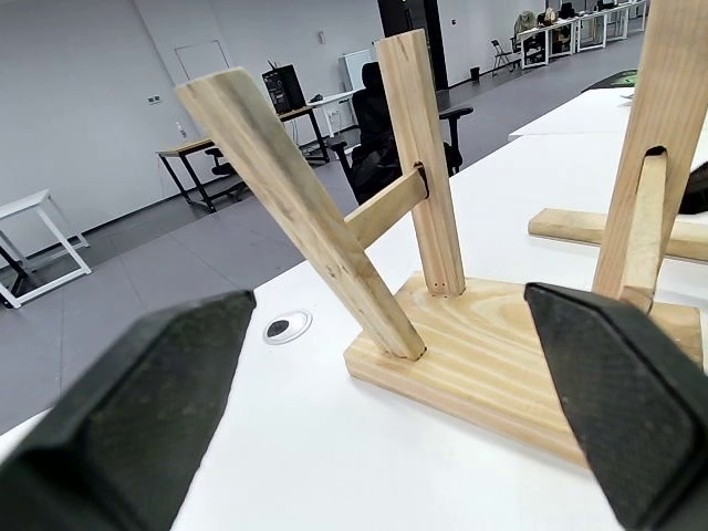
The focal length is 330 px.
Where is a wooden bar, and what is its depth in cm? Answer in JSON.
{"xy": [394, 201], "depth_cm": 24.2}
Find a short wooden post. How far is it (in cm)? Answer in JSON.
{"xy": [225, 100], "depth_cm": 14.7}
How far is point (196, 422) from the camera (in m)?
0.07
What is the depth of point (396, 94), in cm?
24.0
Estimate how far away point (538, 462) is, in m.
0.20
